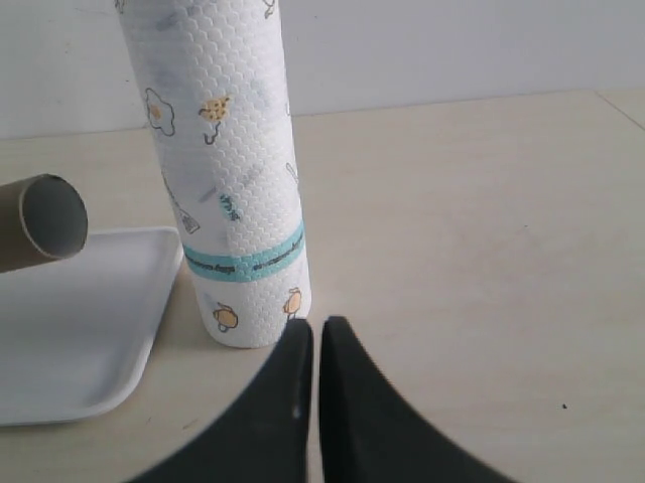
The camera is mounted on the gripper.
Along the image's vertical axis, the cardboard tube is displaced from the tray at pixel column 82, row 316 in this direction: up.
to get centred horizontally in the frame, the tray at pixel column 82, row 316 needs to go right.
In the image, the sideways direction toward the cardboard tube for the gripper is left.
